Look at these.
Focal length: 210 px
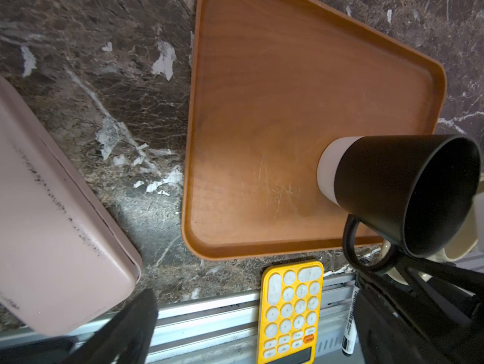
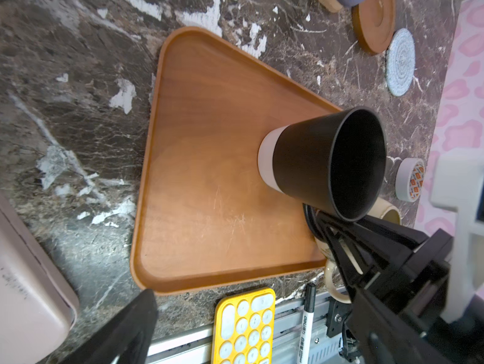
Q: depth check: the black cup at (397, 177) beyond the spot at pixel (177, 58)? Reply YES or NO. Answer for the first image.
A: NO
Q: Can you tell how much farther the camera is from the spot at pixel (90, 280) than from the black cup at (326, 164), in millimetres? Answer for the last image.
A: 27
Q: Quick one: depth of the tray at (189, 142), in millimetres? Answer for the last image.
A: 195
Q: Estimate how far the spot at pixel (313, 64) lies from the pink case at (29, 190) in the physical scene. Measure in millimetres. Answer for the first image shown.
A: 229
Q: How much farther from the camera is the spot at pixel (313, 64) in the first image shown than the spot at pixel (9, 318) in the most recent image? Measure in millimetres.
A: 65
